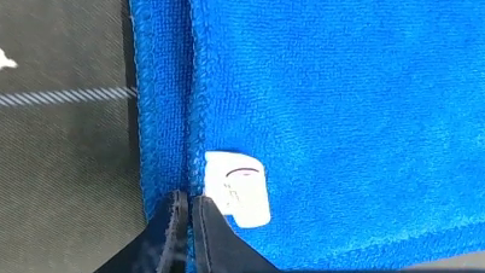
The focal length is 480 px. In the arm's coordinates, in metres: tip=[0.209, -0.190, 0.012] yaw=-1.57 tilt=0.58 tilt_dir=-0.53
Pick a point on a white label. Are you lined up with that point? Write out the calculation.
White label: at (237, 186)
Where the gripper would land: (186, 204)
Offset right in the image ≈ 0.015 m
Offset up in the image ≈ 0.006 m
Image right, in the arm's axes = (cos(yaw), sin(yaw)) = (cos(-1.57), sin(-1.57)) = (0.001, -1.000)
Image up, in the arm's axes = (-sin(yaw), cos(yaw)) = (1.000, 0.001)
Move = offset right · image right + offset up · image up = 0.015 · (0.001, -1.000) + 0.006 · (1.000, 0.001) = (0.006, -0.015) m
Target = tip + move = (0.209, -0.190) + (0.006, -0.015) = (0.215, -0.205) m
Distance to move = √(0.006² + (-0.015)²) = 0.016 m
Lined up (within 0.02 m)? 0.016 < 0.02, so yes
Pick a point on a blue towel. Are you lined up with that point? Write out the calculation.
Blue towel: at (362, 25)
Where the gripper would land: (186, 204)
Offset right in the image ≈ 0.055 m
Offset up in the image ≈ 0.054 m
Image right, in the arm's axes = (cos(yaw), sin(yaw)) = (cos(-1.57), sin(-1.57)) = (0.001, -1.000)
Image up, in the arm's axes = (-sin(yaw), cos(yaw)) = (1.000, 0.001)
Move = offset right · image right + offset up · image up = 0.055 · (0.001, -1.000) + 0.054 · (1.000, 0.001) = (0.054, -0.055) m
Target = tip + move = (0.209, -0.190) + (0.054, -0.055) = (0.263, -0.245) m
Distance to move = √(0.054² + (-0.055)²) = 0.077 m
Lined up (within 0.02 m)? 0.077 ≥ 0.02, so no
